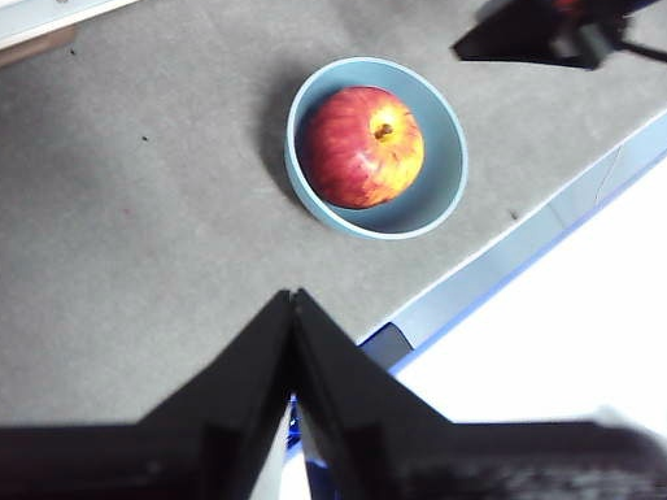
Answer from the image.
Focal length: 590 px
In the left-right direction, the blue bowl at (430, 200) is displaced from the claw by 8.9 centimeters right.
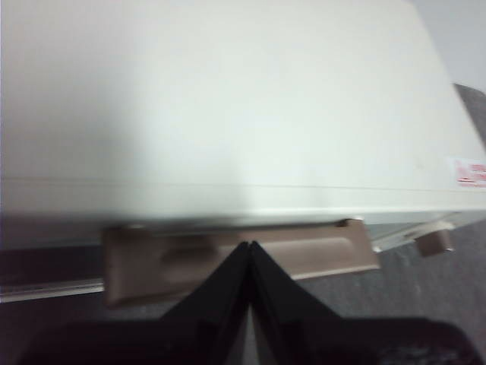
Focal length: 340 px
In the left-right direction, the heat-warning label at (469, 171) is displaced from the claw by 15.8 centimeters right.
